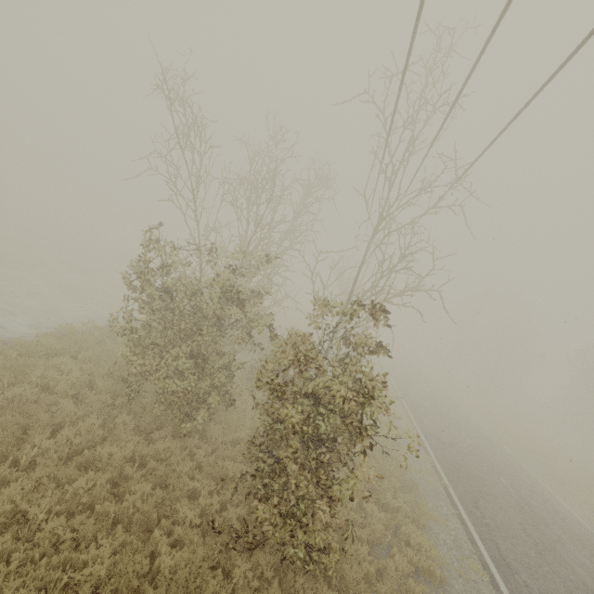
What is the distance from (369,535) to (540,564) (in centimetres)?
614

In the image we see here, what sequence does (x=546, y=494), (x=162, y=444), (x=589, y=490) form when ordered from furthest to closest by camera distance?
(x=589, y=490), (x=546, y=494), (x=162, y=444)

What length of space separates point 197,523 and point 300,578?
2282 millimetres

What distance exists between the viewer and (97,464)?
6480 millimetres

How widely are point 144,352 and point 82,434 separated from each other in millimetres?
2401

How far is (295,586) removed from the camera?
5.64 m

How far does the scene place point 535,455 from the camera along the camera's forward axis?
2102 centimetres

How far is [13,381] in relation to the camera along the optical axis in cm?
813

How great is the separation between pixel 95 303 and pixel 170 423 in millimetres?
12774

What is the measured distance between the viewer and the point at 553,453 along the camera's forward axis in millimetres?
24500

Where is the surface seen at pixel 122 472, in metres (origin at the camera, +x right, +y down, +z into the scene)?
(-4.09, 4.11, 6.94)

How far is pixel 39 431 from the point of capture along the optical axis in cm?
665

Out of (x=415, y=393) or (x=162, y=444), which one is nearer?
(x=162, y=444)

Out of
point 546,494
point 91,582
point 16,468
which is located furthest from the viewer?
point 546,494

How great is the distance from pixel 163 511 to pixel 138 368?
3427 millimetres

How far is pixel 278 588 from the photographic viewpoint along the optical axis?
17.9ft

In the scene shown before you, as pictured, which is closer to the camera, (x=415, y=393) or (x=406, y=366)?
(x=415, y=393)

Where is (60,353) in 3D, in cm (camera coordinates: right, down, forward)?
(-830, 197, 1044)

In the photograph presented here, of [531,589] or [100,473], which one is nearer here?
[100,473]
